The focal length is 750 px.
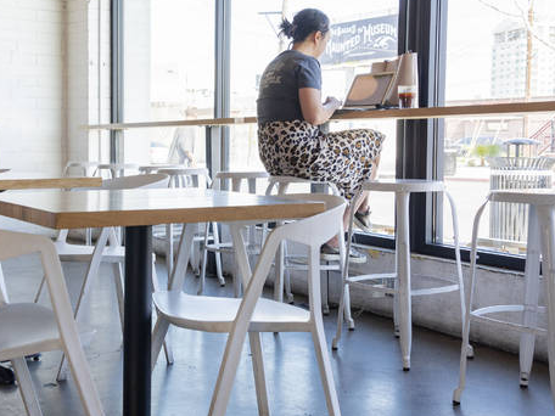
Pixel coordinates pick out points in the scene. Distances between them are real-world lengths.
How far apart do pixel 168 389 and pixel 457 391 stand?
1.06m

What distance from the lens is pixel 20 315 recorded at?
6.39ft

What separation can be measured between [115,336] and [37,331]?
1839 mm

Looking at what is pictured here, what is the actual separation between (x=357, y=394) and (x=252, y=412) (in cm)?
46

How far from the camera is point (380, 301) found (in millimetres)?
4371

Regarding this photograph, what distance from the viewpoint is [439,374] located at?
333cm

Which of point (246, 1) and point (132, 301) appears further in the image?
point (246, 1)

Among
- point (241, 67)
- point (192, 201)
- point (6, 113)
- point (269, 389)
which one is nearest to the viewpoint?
point (192, 201)

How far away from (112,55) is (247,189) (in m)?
2.74

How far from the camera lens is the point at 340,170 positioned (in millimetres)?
3929

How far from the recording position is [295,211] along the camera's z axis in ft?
6.72

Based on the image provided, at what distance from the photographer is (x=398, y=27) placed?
4.29 m

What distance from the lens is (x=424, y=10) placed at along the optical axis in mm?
4133

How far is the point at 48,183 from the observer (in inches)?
111

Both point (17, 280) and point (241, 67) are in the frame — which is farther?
point (241, 67)

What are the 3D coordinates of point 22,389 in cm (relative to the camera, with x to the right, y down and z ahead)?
(-76, 55, 217)

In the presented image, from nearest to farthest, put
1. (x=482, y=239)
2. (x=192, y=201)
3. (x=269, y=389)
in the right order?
(x=192, y=201), (x=269, y=389), (x=482, y=239)

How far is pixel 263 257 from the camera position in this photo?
1.76 m

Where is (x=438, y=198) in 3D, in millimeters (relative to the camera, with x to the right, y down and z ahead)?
(837, -53, 4273)

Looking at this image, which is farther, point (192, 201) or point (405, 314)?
point (405, 314)

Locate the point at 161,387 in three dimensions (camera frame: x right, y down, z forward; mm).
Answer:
(-454, 697, 2920)

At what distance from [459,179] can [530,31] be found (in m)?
0.80

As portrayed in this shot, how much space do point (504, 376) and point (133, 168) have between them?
3.09 meters
